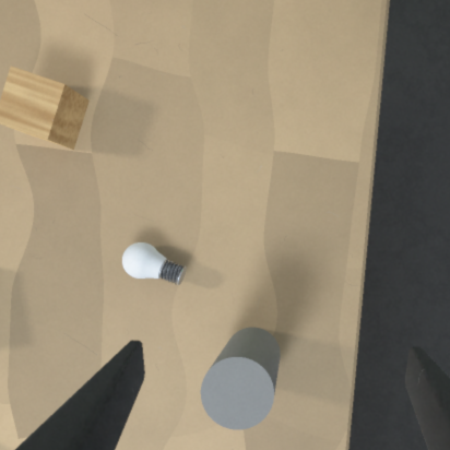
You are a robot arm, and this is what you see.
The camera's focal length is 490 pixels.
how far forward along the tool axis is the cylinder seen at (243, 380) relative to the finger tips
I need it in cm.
It's 8.2 centimeters.

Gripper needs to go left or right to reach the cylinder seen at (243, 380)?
I'd say left.

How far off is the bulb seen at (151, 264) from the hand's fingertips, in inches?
6.8 inches from the fingertips.

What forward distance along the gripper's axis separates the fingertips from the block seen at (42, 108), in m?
0.169 meters or so.

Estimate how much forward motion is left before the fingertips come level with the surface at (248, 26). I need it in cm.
Around 21.2 centimeters to go.

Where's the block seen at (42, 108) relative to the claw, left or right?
From what I can see, left.

